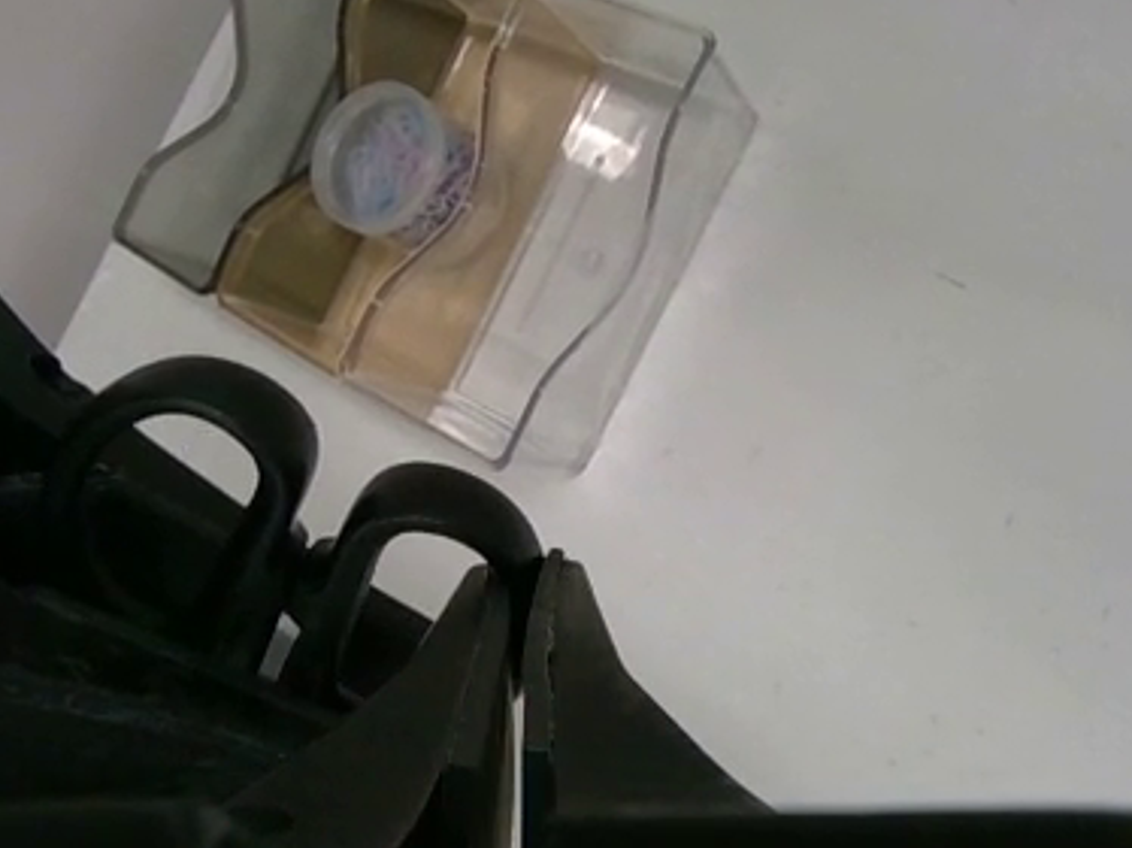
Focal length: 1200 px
### In an unaltered print of this photo, which half, left or right, should you tell a friend to check for the roll?
Left

### If one arm comes in from the left edge of the photo and another from the right, which arm is farther from the roll, left or right?
Right

